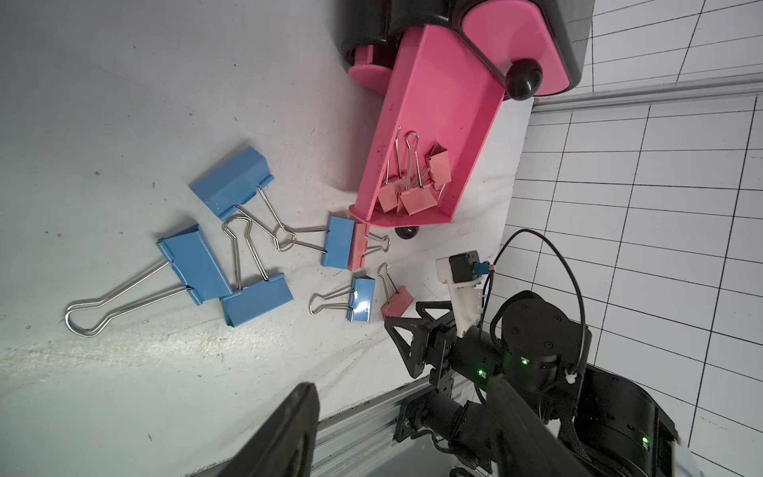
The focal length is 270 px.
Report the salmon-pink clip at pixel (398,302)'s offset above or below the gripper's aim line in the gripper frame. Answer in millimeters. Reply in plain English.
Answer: The TCP, moving up or down in the tool frame to center on the salmon-pink clip at pixel (398,302), needs to go 173 millimeters down.
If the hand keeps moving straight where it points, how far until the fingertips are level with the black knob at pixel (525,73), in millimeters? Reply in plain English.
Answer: The gripper's remaining advance to be level with the black knob at pixel (525,73) is 198 millimeters.
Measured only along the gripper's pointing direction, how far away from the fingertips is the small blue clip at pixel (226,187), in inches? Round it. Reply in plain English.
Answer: Moving straight along its axis, the tool tip reaches the level of the small blue clip at pixel (226,187) after 5 inches.
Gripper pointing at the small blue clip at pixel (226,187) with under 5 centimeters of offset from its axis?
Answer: no
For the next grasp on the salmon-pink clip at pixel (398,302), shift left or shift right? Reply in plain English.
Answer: To center on the salmon-pink clip at pixel (398,302), the arm must translate right.
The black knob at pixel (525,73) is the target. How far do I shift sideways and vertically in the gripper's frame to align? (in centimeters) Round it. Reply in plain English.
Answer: In the end effector's frame, pointing the fingers straight at the black knob at pixel (525,73) calls for a shift of 11 centimeters right and 10 centimeters up.
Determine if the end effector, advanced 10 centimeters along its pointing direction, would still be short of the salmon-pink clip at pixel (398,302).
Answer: yes
